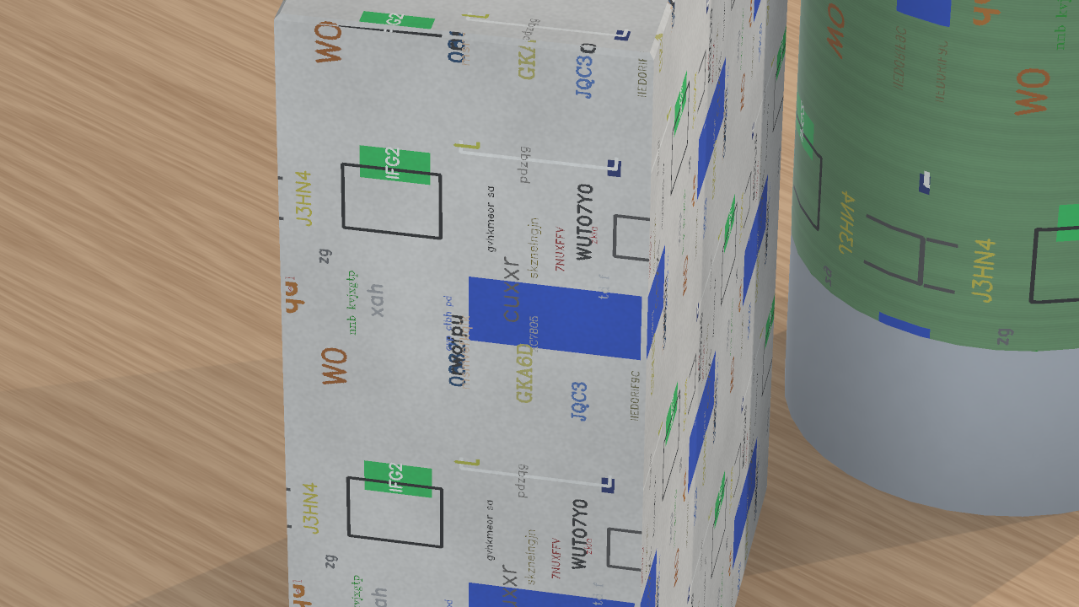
The z-distance from the camera to the point at [630, 233] is 744mm.
Comparing the point at [650, 531] and the point at [1007, 166], the smaller distance from the camera belongs to the point at [650, 531].
Relative to the camera, the point at [767, 453] sits at a depth of 952mm.
